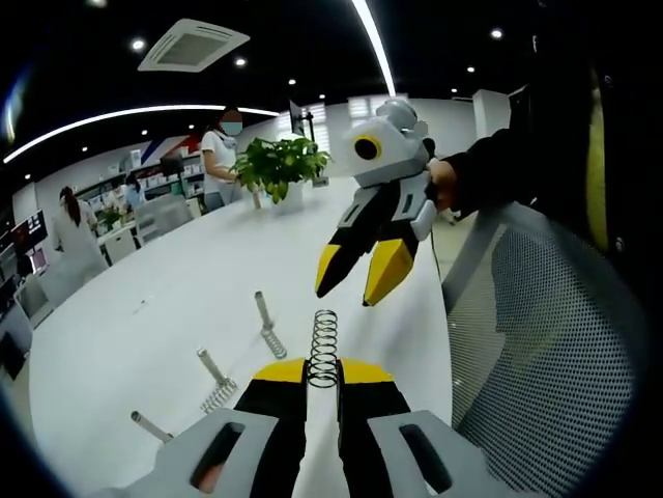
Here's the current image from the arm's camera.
Operator: the camera and the potted plant at <275, 167> less than 1 meter apart?
Robot: yep
Operator: Give me the depth of the point at <146, 183>. Use a full sentence.
Robot: From the viewpoint of this photo, the point at <146, 183> is 3.61 meters away.
Operator: What distance is the point at <509, 244> from the camera at? Use a full sentence.
Robot: The point at <509, 244> lies at roughly 0.20 meters from the camera.
Operator: Please report the distance between the lens and the point at <141, 221>. Use a full sentence.
Robot: The distance from the camera to the point at <141, 221> is 1.97 meters.
Operator: For this image, determine the depth of the point at <367, 168>. Use a full sentence.
Robot: Seen from the camera, the point at <367, 168> lies at a depth of 0.20 meters.
Operator: How far back from the lens is the standing person at <219, 171>? Use a full sentence.
Robot: The standing person at <219, 171> lies at roughly 1.30 meters from the camera.
Operator: Please report the distance between the lens and the point at <451, 111>. Use a full sentence.
Robot: The range from the camera to the point at <451, 111> is 3.76 meters.
